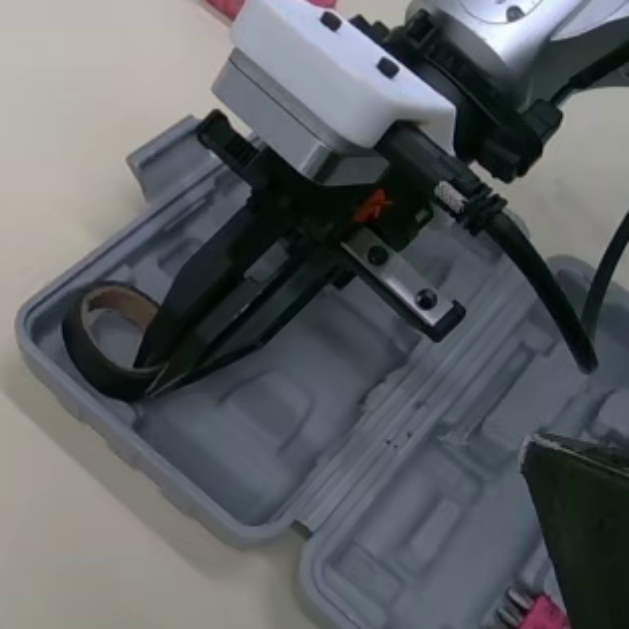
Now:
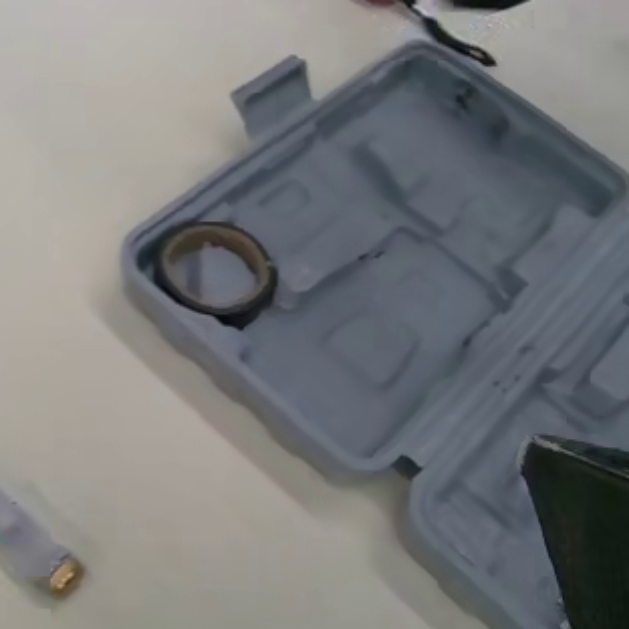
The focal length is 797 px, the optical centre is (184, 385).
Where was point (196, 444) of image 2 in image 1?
[93, 513]
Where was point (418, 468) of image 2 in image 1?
[310, 533]
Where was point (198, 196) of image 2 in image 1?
[97, 260]
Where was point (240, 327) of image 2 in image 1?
[139, 391]
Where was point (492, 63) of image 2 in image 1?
hidden
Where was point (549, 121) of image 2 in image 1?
hidden
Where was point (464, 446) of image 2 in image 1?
[356, 508]
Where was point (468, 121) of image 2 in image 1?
hidden
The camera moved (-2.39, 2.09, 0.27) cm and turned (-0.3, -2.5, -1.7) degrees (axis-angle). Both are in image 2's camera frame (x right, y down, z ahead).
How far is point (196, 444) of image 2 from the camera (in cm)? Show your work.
Match in image 1: (93, 513)
Lens distortion: small
With the camera's turn undone = (93, 513) rotated by (0.3, 2.5, 1.7) degrees = (124, 506)
Disparity in x = 124 - 196 = -72 px
Pixels from centre = 124 - 184 = -60 px
Depth = (focal length · move right - pixels from centre · move ahead) / disparity = (797 · (-2.39) - (-60) · 0.27) / (-72) = (-1904.83 - (-16.2)) / (-72) = -1888.63 / (-72) = 26.2 cm
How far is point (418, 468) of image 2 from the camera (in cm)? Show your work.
Match in image 1: (310, 533)
Lens distortion: small
With the camera's turn undone = (310, 533) rotated by (0.3, 2.5, 1.7) degrees = (341, 534)
Disparity in x = 341 - 418 = -77 px
Pixels from centre = 341 - 184 = 157 px
Depth = (focal length · move right - pixels from centre · move ahead) / disparity = (797 · (-2.39) - 157 · 0.27) / (-77) = (-1904.83 - 42.39) / (-77) = -1947.22 / (-77) = 25.3 cm
